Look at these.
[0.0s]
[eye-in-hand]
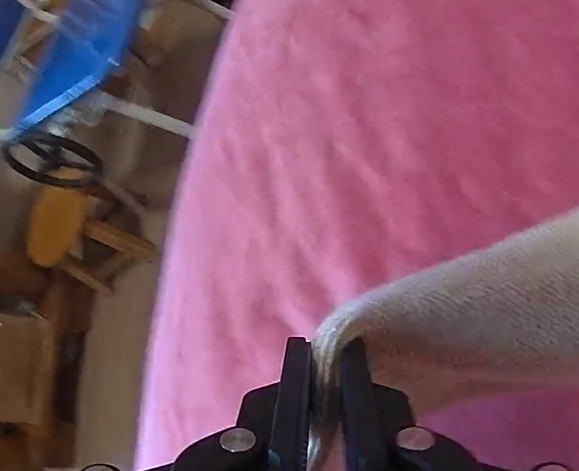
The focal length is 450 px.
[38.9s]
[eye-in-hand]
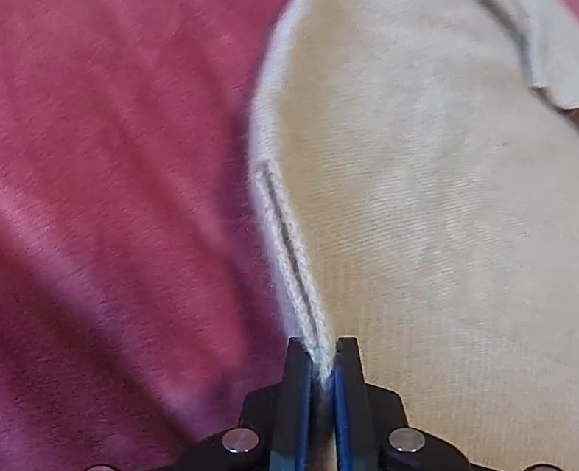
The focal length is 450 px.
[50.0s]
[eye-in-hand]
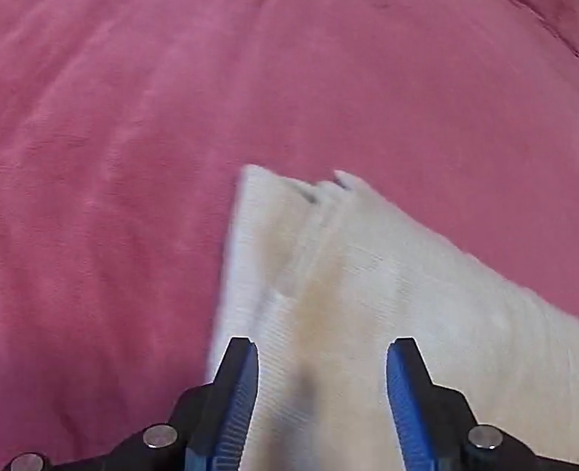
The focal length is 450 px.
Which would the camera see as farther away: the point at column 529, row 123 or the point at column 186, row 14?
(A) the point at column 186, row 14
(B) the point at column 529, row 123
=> (B) the point at column 529, row 123
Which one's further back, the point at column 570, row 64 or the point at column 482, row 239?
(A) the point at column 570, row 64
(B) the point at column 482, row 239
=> (A) the point at column 570, row 64
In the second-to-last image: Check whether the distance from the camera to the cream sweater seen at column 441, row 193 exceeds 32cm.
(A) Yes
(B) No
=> (B) No
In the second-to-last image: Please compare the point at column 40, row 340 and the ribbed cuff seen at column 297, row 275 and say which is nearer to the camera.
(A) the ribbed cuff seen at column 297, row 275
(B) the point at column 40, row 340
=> (B) the point at column 40, row 340
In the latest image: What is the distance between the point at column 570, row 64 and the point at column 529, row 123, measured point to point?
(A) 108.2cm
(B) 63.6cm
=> (B) 63.6cm
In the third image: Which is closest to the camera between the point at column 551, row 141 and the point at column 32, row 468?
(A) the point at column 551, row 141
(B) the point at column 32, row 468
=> (B) the point at column 32, row 468
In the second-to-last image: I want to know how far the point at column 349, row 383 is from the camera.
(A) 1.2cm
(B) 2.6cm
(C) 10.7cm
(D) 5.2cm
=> (C) 10.7cm
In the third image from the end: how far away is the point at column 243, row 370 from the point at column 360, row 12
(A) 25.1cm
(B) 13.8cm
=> (A) 25.1cm
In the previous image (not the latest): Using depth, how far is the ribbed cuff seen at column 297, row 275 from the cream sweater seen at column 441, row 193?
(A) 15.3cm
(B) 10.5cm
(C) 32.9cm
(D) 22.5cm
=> (B) 10.5cm
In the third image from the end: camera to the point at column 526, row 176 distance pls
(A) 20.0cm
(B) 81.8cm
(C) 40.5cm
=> (A) 20.0cm
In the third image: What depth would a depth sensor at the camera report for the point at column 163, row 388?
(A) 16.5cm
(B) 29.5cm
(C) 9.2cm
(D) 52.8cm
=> (A) 16.5cm
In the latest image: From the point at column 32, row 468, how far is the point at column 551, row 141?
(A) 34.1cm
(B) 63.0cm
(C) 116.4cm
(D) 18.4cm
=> (B) 63.0cm
